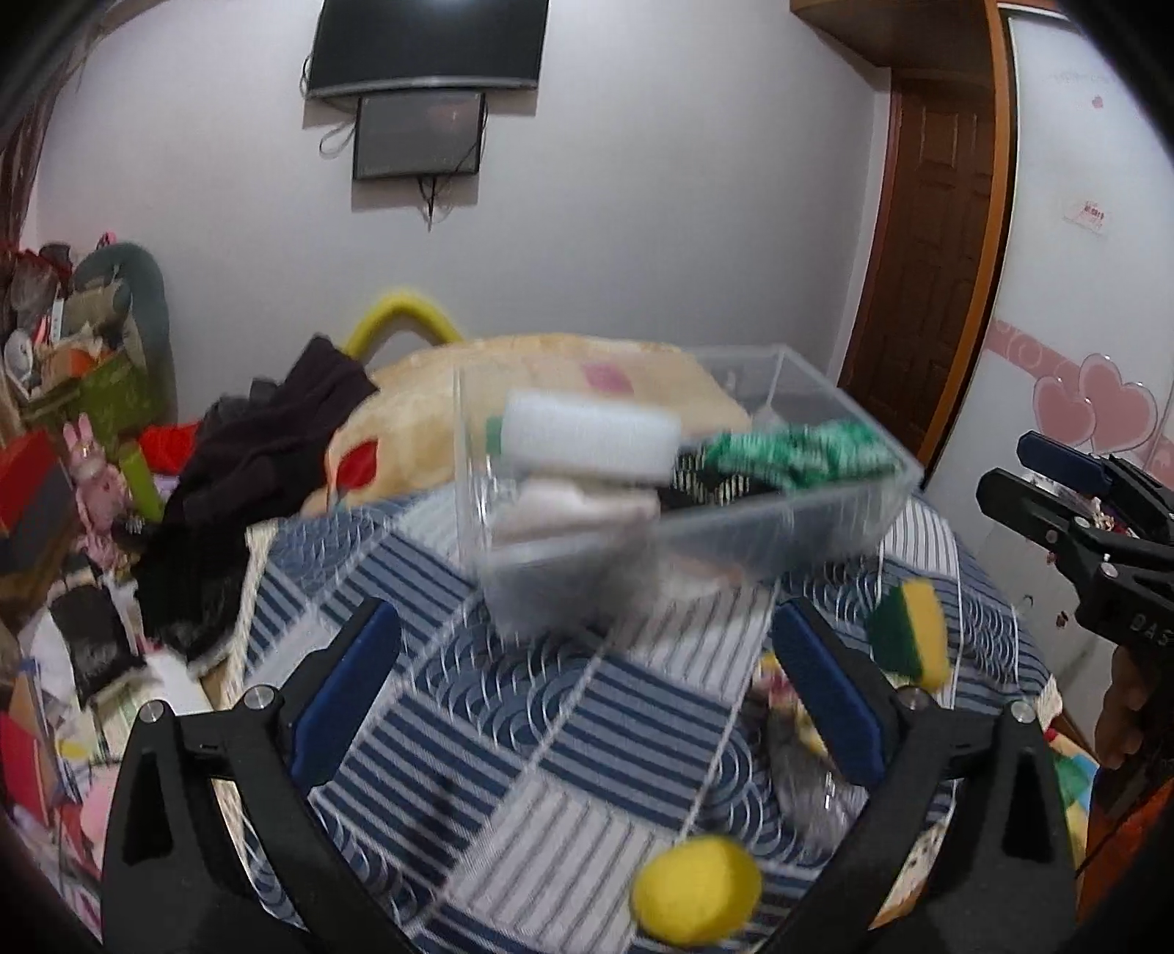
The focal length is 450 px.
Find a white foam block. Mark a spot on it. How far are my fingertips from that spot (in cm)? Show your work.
Where the fingertips would meet: at (587, 592), depth: about 13.1 cm
White foam block: at (588, 441), depth: about 18.3 cm
Forward = object depth - fingertip depth = 18.3 - 13.1 = 5.2 cm
Right of the fingertips: about 0.0 cm
Down from the fingertips: about -4.8 cm
Total distance = sqrt(forward^2 + right^2 + down^2) = sqrt(5.2^2 + 0.0^2 + (-4.8)^2) = 7.1 cm
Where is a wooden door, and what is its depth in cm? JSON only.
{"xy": [932, 257], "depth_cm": 137.1}
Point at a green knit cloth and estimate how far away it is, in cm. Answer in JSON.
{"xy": [800, 456], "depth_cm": 22.7}
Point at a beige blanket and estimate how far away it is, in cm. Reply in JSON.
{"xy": [588, 368], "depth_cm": 29.6}
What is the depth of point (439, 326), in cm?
138.9
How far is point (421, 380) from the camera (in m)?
0.680
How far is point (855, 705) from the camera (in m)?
0.065
